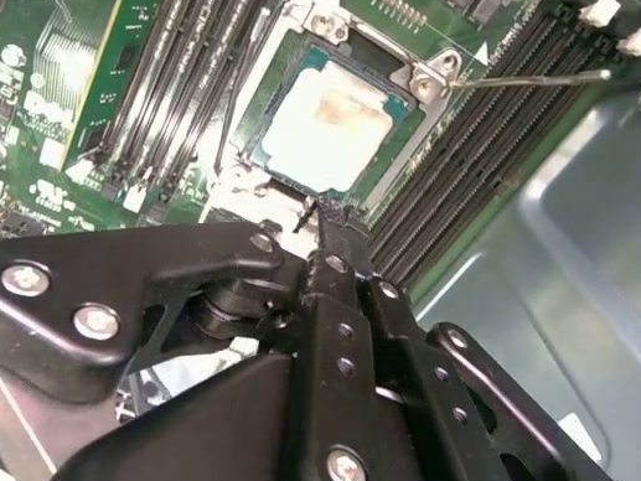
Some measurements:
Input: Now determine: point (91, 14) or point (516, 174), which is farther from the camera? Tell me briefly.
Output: Point (516, 174) is the more distant one.
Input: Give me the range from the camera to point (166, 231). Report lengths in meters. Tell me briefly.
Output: It's about 0.098 meters away.
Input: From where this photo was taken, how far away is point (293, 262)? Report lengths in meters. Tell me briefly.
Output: 0.124 meters, roughly.
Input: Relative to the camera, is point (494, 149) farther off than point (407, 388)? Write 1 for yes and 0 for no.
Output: 1
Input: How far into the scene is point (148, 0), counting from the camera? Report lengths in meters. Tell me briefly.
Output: The camera is 0.166 meters from point (148, 0).
